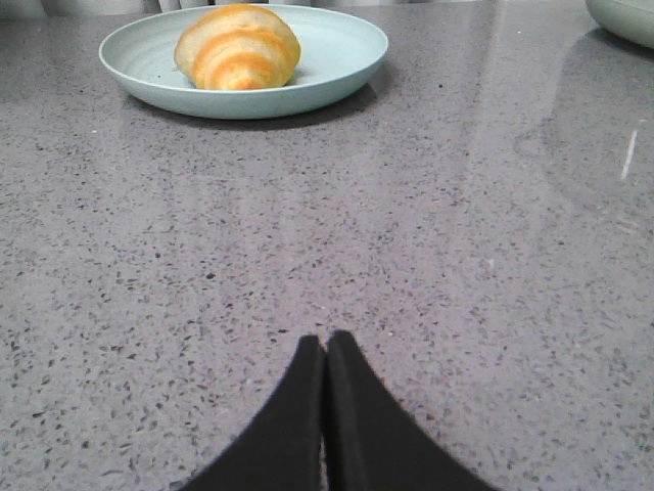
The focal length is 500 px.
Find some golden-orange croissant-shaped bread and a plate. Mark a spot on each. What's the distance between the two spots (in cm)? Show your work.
Golden-orange croissant-shaped bread: at (239, 48), depth ≈ 31.5 cm
Plate: at (343, 46), depth ≈ 41.2 cm
Gap across the image ≈ 7.8 cm
Depth gap = 41.2 - 31.5 = 9.7 cm
Total distance = √(gap across the image² + depth gap²) = √(7.8² + 9.7²) = 12.4 cm
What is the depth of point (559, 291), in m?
0.202
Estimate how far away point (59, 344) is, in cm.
17.7
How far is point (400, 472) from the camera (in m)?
0.064
